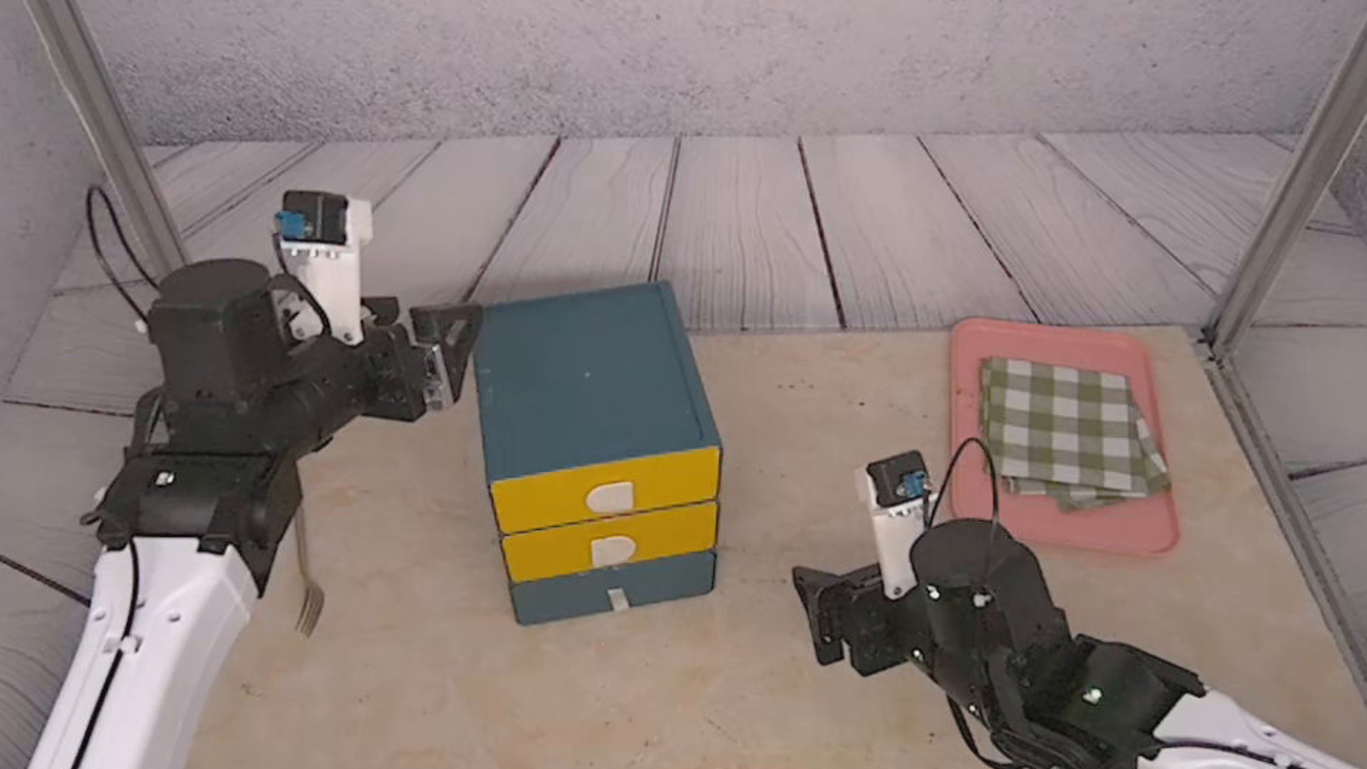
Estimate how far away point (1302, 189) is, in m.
1.092
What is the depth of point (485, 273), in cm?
121.2
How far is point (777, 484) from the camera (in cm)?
111.2
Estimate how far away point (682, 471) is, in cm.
86.7
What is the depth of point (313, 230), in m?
0.634
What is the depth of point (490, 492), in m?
0.835
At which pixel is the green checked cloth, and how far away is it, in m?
(1062, 432), 1.127 m
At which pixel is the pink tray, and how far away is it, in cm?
(1055, 422), 113.9 cm
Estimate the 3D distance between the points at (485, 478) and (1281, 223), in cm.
87.7
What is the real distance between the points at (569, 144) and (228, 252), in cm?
40.5
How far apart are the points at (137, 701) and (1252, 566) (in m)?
0.984
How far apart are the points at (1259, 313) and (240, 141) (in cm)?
111.9
